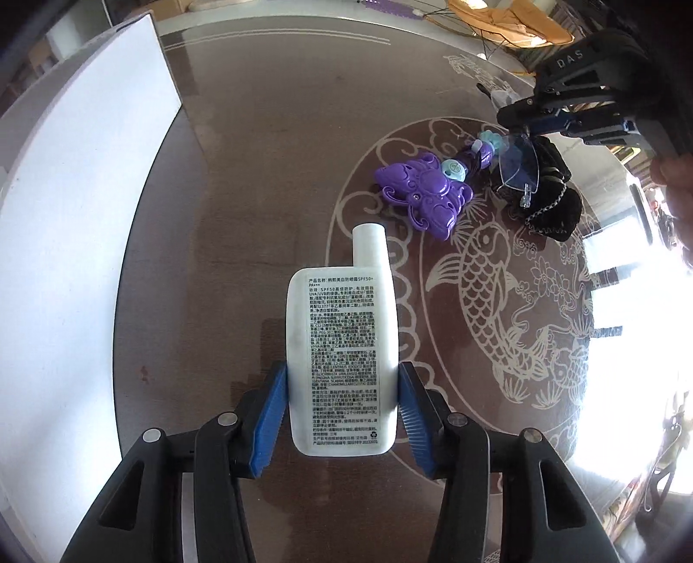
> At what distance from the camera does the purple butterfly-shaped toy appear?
15.1 centimeters from the camera.
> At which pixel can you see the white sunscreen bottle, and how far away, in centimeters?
(342, 346), 11.1 centimeters
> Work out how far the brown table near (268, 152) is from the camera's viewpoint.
15.6 centimeters.
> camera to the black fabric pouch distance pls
15.6 centimeters, roughly.
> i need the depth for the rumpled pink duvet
There isn't a rumpled pink duvet in this view.
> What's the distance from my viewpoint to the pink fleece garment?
No pink fleece garment in view, so I can't say.
